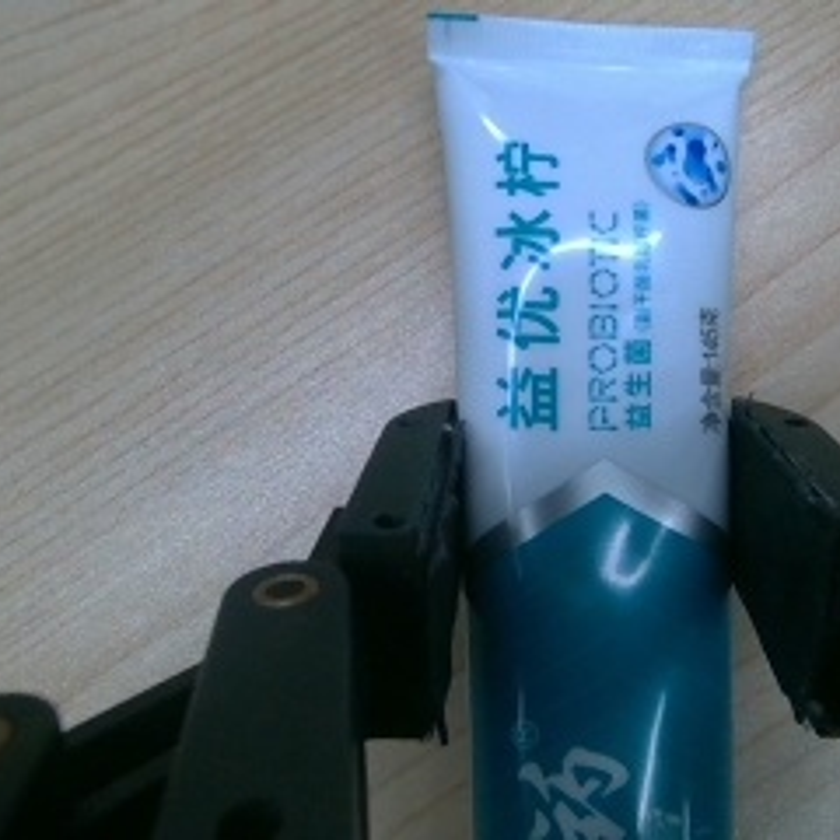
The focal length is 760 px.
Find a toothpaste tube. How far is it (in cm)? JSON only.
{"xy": [586, 106], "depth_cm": 10.1}
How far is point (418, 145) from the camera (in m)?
0.115
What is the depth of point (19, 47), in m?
0.117
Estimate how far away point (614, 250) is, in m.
0.086
